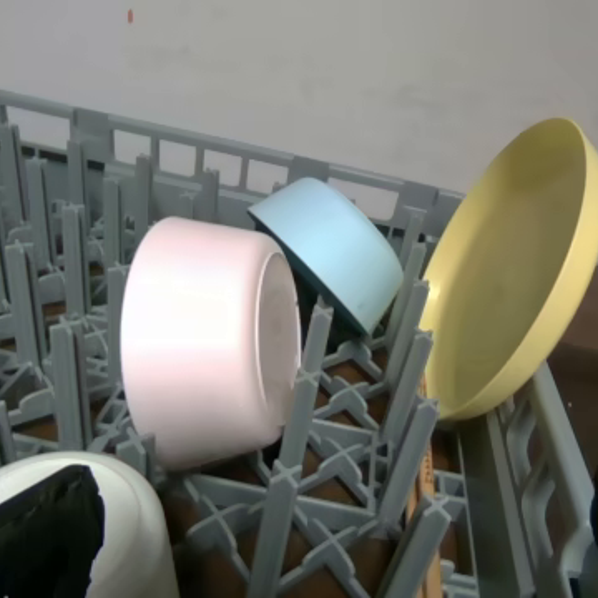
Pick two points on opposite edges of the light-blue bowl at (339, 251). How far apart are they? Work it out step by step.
Actual size ≈ 10.0 cm
Edge pixels: (278, 191), (389, 303)
Size in the image = √((389 - 278)² + (303 - 191)²) = 158 px
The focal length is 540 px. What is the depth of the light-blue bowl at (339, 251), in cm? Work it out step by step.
Depth = focal length · actual size / size in the image = 540 · 10.0 / 158 = 34.2 cm
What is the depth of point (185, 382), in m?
0.204
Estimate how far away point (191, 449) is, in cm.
22.0
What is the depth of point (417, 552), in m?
0.193
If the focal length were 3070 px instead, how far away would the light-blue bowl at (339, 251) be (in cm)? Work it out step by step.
Depth = focal length · actual size / size in the image = 3070 · 10.0 / 158 = 194.3 cm
